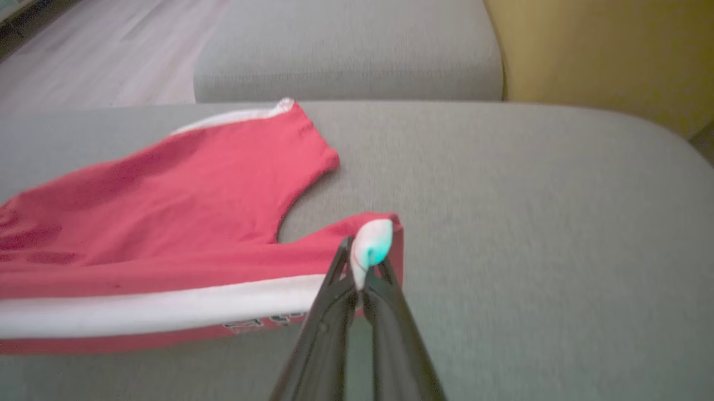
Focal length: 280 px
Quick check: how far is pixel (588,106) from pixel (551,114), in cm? Roughly 12.5 cm.
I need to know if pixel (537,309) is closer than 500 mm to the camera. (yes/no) Yes.
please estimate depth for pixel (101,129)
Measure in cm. That's 35.3 cm.
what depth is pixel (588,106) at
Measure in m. I'd say 0.387 m.
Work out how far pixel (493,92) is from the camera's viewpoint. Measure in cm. About 45.5 cm from the camera.
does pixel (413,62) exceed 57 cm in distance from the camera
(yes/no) No.
